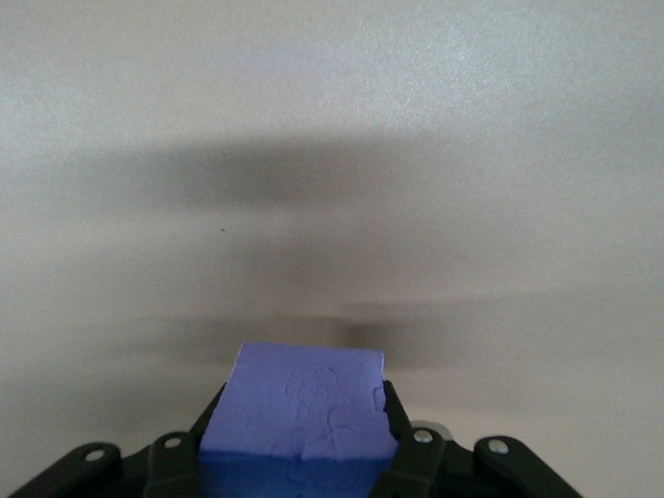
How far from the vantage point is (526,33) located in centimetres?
16.0

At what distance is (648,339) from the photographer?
19.5 centimetres

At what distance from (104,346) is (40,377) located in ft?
0.157

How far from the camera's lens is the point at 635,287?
0.188m

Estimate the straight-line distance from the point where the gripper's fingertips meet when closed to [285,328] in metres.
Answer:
0.050

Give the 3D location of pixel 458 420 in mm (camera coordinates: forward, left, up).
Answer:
(217, -67, -93)

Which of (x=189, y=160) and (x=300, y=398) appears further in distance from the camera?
(x=189, y=160)

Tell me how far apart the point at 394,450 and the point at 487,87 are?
0.472 feet

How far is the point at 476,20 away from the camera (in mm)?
159

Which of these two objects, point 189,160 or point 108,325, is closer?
point 189,160

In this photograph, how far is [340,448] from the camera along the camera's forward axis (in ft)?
0.359

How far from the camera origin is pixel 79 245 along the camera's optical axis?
20.2 centimetres

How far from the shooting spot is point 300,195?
186mm

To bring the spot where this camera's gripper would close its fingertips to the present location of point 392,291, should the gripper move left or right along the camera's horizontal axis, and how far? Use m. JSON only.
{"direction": "right", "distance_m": 0.039}

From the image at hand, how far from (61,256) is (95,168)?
2.06 inches

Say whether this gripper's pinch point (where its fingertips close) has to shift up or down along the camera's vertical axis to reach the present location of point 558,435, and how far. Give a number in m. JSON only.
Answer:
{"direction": "down", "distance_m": 0.040}

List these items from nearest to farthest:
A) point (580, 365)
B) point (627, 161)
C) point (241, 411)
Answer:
1. point (241, 411)
2. point (627, 161)
3. point (580, 365)

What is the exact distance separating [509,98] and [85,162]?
194 millimetres

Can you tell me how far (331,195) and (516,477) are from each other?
0.422 feet

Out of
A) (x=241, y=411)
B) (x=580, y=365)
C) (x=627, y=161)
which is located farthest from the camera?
(x=580, y=365)

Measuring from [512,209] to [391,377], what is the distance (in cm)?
10.4

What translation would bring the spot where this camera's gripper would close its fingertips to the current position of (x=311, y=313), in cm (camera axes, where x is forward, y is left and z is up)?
(4.1, 0.1, 2.8)

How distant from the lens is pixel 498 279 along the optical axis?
0.629 feet

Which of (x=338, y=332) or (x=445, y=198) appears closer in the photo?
(x=445, y=198)

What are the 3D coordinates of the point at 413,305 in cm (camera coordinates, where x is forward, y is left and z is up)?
(19.9, -3.9, -2.7)

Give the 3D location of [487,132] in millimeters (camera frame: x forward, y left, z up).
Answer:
(172, -66, 51)

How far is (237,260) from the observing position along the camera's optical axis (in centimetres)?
19.9
